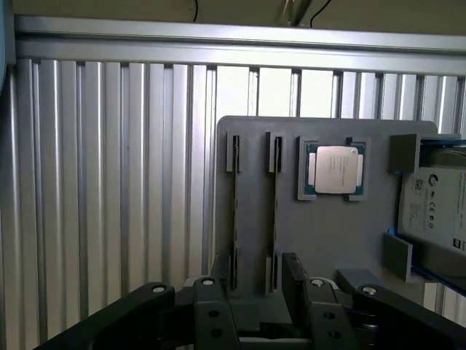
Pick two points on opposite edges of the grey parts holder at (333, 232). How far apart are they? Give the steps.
Real span ≈ 17.3 cm
Edge pixels: (216, 206), (397, 211)
Span in pixels = sqrt((397 - 216)^2 + (211 - 206)^2) = 181 px
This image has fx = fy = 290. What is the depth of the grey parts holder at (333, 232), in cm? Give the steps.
Distance = focal length * real span / span in pixels = 290 * 17.3 / 181 = 27.7 cm
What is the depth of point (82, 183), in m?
0.273
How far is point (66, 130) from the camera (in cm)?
26.8
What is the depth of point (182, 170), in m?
0.274
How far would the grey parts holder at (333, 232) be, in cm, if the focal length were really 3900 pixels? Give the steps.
Distance = focal length * real span / span in pixels = 3900 * 17.3 / 181 = 372.8 cm
